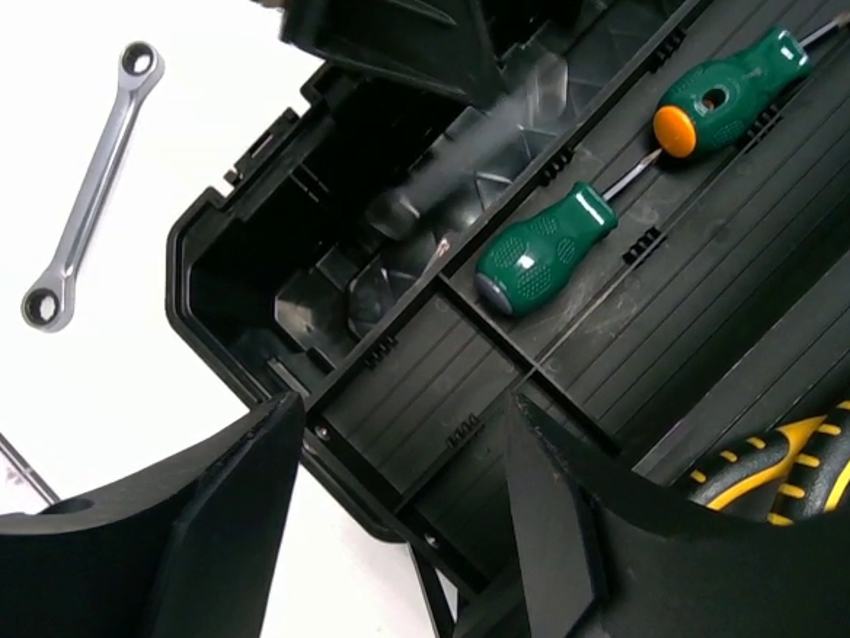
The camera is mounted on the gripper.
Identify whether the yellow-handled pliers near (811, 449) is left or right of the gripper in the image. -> right
